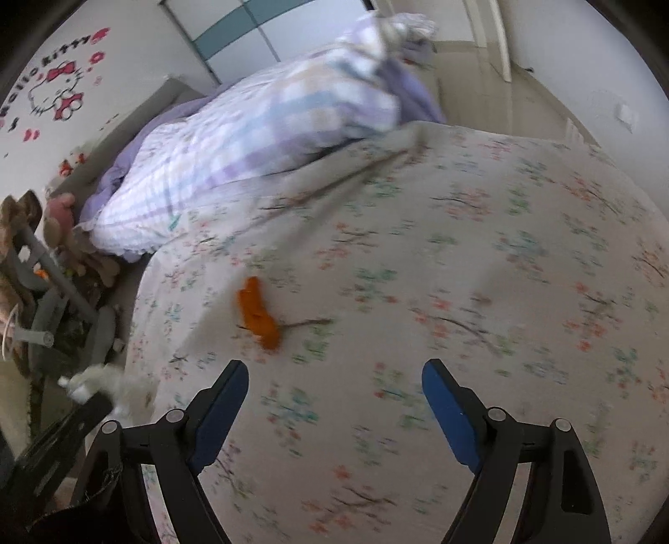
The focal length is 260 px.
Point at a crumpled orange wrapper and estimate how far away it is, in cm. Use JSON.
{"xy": [257, 314], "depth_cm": 19.8}
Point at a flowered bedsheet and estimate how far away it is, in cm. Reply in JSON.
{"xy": [481, 251], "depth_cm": 17.4}
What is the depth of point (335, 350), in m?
0.176
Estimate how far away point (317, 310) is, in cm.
19.8
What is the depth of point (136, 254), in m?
0.885
